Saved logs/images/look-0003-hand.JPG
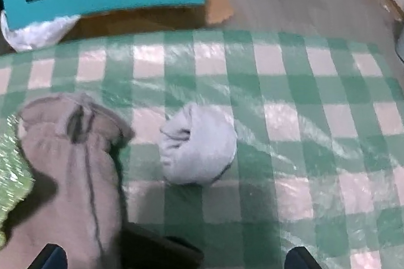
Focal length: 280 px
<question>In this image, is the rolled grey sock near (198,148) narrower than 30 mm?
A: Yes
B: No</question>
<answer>B</answer>
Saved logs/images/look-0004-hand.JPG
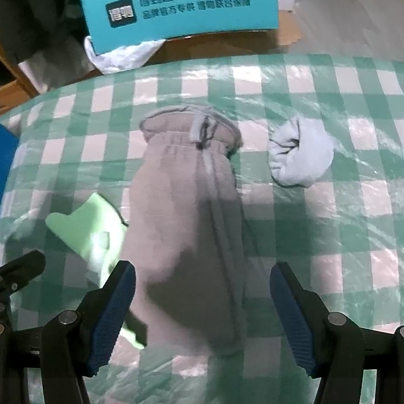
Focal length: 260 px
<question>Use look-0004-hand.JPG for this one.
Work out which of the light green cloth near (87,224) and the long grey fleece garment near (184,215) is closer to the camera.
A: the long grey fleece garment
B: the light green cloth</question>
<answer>A</answer>
